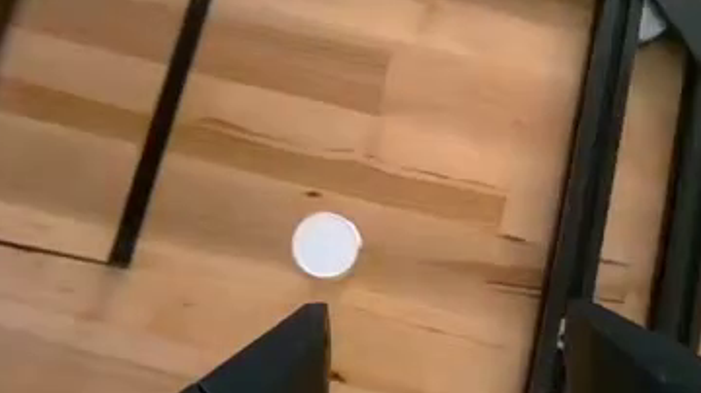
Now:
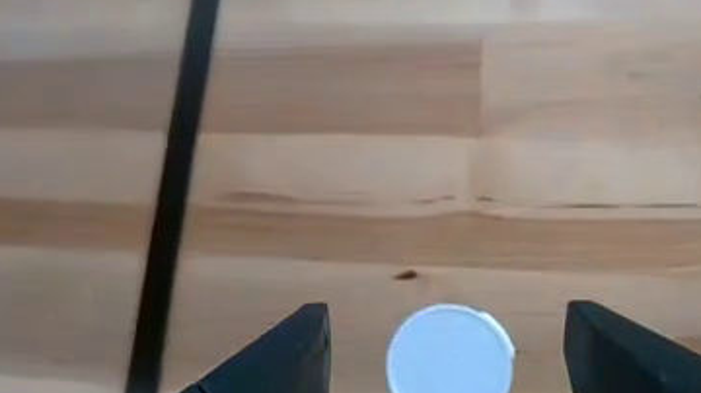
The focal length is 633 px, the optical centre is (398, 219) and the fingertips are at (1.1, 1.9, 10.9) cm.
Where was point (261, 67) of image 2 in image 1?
[240, 34]
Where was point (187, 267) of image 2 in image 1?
[169, 161]
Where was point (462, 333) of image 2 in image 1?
[335, 231]
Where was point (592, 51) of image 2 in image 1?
[459, 76]
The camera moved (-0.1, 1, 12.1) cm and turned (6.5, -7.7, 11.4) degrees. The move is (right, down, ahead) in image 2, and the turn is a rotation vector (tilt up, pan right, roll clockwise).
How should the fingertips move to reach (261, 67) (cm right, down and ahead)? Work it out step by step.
Same point in image 1: (240, 34)
Lens distortion: small
Corrected for the turn = (240, 34) rotated by (-6.5, 7.7, -11.4) degrees = (306, 138)
Parallax in y = 138 - 67 = 71 px
Pixels from centre = 138 - 219 = -81 px
Depth = (focal length · move down - pixels from centre · move ahead) / parallax = (633 · 1 - (-81) · 12.1) / 71 = (633 - (-980.1)) / 71 = 1613.1 / 71 = 22.7 cm
Right of the camera = (x - centre x) · depth / focal length = (261 - 398) · 22.7 / 633 = -4.9 cm
Down from the camera = (y - centre y) · depth / focal length = (67 - 219) · 22.7 / 633 = -5.5 cm
From the fingertips = (right, down, depth) - fingertips = (-4.9, -5.5, 22.7) - (1.1, 1.9, 10.9) = (-6.0, -7.4, 11.8) cm
Between the fingers? no
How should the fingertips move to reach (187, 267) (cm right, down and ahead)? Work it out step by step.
Same point in image 1: (169, 161)
Lens distortion: small
Corrected for the turn = (169, 161) rotated by (-6.5, 7.7, -11.4) degrees = (261, 270)
Parallax in x = 261 - 187 = 74 px
Pixels from centre = 261 - 398 = -137 px
Depth = (focal length · move right - pixels from centre · move ahead) / parallax = (633 · (-0.1) - (-137) · 12.1) / 74 = (-63.3 - (-1657.7)) / 74 = 1594.4 / 74 = 21.5 cm
Right of the camera = (x - centre x) · depth / focal length = (187 - 398) · 21.5 / 633 = -7.2 cm
Down from the camera = (y - centre y) · depth / focal length = (267 - 219) · 21.5 / 633 = 1.6 cm
From the fingertips = (right, down, depth) - fingertips = (-7.2, 1.6, 21.5) - (1.1, 1.9, 10.9) = (-8.3, -0.3, 10.6) cm
Between the fingers? no
